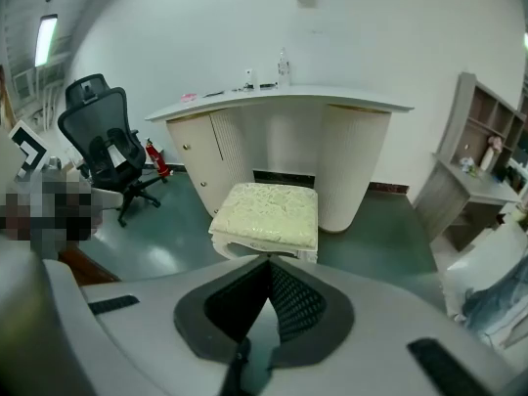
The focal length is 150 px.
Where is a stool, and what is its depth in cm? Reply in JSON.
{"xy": [263, 218], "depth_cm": 46.4}
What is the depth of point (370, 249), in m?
0.757
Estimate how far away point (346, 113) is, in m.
0.449
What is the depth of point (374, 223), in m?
0.888
